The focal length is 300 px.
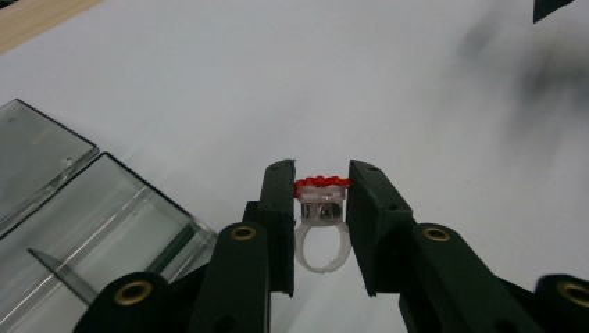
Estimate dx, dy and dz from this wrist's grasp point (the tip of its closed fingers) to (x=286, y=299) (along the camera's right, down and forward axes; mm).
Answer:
(-14, 74, 69)

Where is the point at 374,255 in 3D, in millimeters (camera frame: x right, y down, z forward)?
(21, 23, 77)

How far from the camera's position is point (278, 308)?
0.585 feet

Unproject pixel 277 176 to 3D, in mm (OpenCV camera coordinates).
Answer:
(-5, 3, 94)

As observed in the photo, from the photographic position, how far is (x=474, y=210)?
21.8 centimetres

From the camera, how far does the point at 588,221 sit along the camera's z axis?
0.219 metres

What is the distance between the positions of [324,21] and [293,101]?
0.389 feet

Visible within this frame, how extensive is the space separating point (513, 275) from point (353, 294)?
4.28 inches

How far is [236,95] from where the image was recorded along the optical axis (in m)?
0.260

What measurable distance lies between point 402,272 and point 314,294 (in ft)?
0.397

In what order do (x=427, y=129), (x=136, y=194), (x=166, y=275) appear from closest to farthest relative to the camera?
(x=166, y=275)
(x=136, y=194)
(x=427, y=129)

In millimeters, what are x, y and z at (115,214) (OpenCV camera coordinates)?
(-117, 32, 197)

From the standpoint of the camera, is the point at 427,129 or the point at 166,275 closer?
the point at 166,275

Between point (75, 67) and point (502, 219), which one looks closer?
point (502, 219)

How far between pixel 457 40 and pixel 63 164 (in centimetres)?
36.3

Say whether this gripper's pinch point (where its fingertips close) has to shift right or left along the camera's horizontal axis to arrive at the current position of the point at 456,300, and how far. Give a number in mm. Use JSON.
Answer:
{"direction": "right", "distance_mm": 17}

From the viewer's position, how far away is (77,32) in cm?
29.2

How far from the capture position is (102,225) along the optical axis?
0.192 metres

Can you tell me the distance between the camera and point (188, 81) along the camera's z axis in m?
0.266

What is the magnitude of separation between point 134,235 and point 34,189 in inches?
2.33

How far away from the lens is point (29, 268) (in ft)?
0.548

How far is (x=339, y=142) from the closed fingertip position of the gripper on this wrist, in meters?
0.134

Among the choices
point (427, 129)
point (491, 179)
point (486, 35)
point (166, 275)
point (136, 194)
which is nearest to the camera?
point (166, 275)

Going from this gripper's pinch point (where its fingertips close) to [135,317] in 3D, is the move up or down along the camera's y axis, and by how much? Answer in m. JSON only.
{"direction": "down", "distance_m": 0.019}

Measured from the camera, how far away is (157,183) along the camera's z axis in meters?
0.215

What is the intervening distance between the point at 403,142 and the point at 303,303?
147mm
